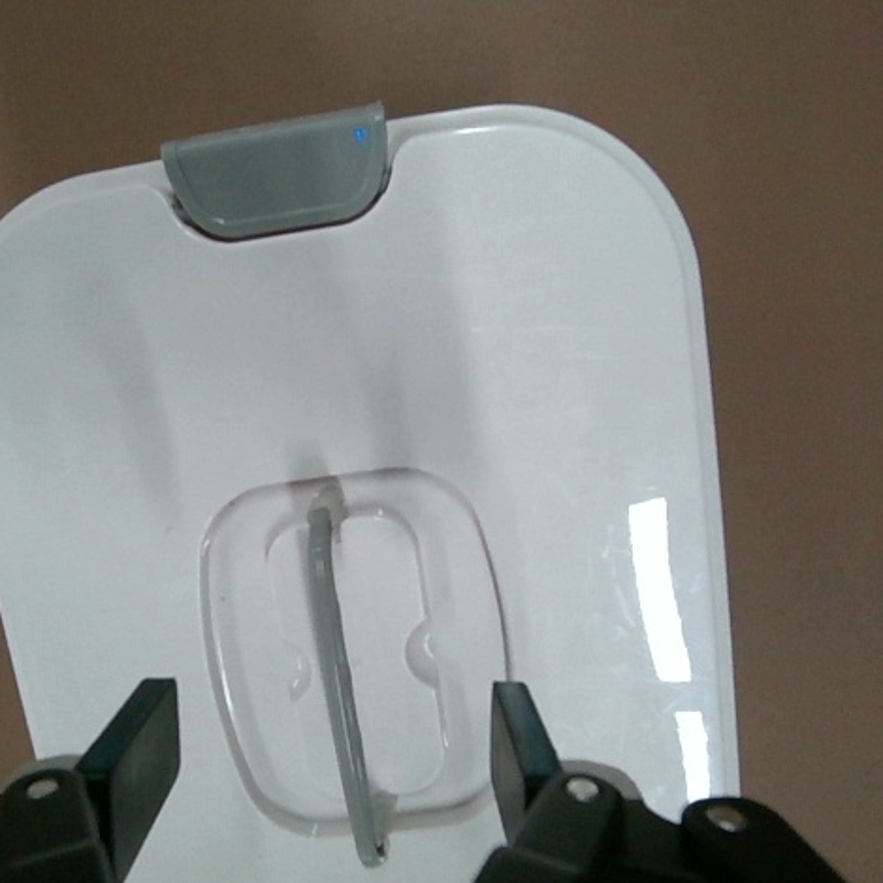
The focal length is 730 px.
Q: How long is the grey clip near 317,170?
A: 6.0 centimeters
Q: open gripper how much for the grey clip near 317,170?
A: 2.9 centimeters
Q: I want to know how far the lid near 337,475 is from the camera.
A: 22.6 centimeters
